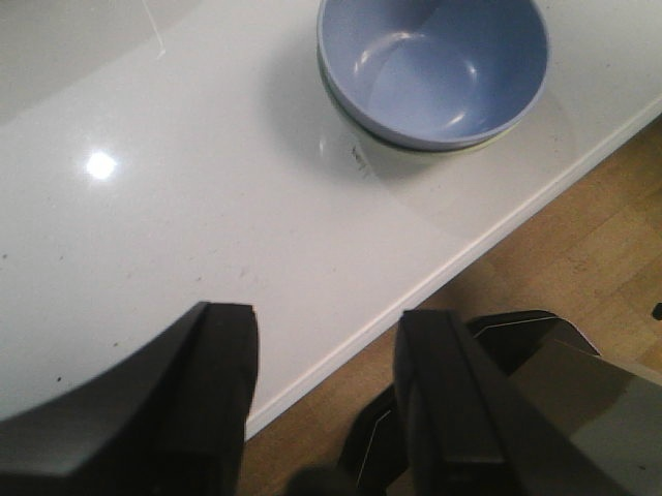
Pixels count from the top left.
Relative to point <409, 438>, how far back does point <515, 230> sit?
about 0.243 metres
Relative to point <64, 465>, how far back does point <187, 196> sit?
about 0.277 metres
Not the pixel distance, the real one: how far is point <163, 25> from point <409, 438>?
about 0.360 metres
